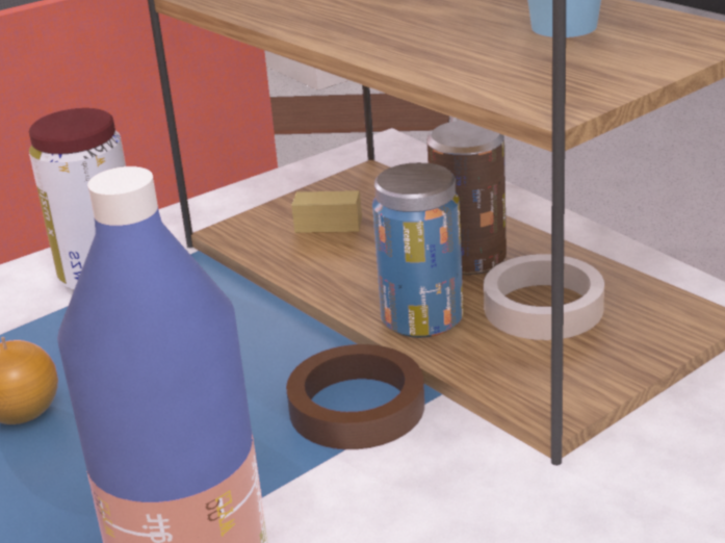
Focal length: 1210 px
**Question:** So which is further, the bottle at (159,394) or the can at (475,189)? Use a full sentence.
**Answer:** Of the bottle at (159,394) and the can at (475,189), the camera is farther from the can.

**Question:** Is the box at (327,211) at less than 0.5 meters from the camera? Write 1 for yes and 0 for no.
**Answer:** 0

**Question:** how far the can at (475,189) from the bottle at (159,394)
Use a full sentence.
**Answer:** The 3D distance between the can at (475,189) and the bottle at (159,394) comes to 0.500 meters.

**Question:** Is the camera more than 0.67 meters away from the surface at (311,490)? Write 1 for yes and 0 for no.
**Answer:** 1

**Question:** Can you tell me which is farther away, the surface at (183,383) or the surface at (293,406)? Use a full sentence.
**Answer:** When the surface at (183,383) and the surface at (293,406) are compared by camera distance, the farther is the surface at (293,406).

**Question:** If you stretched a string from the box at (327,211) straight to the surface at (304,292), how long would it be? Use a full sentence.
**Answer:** The box at (327,211) and the surface at (304,292) sit about 0.115 meters from each other.

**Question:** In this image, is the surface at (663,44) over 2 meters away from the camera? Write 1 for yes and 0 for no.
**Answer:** 0

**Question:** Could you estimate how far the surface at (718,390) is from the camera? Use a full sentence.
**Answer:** Along the camera's viewing axis, the surface at (718,390) is 0.909 meters out.

